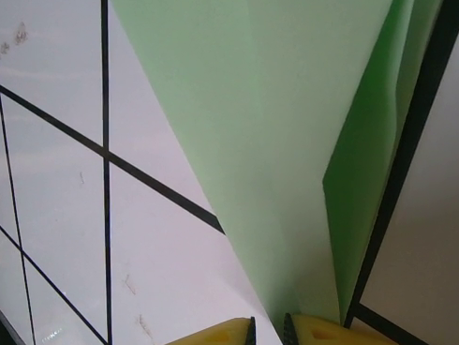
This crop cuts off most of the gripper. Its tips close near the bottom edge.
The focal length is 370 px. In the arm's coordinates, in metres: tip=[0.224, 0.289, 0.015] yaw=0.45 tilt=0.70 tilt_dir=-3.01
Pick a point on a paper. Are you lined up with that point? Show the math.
Paper: at (273, 112)
Going straight down, the gripper lands at: (280, 329)
Error right in the image ~ 0.000 m
Error up in the image ~ 0.055 m
Image right, in the arm's axes = (cos(yaw), sin(yaw)) = (cos(0.45), sin(0.45)) = (0.900, 0.435)
Image up, in the arm's axes = (-sin(yaw), cos(yaw)) = (-0.435, 0.900)
Move = error right * image right + error up * image up = 0.000 * (0.900, 0.435) + 0.055 * (-0.435, 0.900) = (-0.024, 0.050) m
New position = tip + move = (0.224, 0.289) + (-0.024, 0.050) = (0.200, 0.339) m
Distance to move = sqrt((-0.024)**2 + 0.050**2) = 0.055 m
Lined up (within 0.02 m)? 0.055 >= 0.02, so no
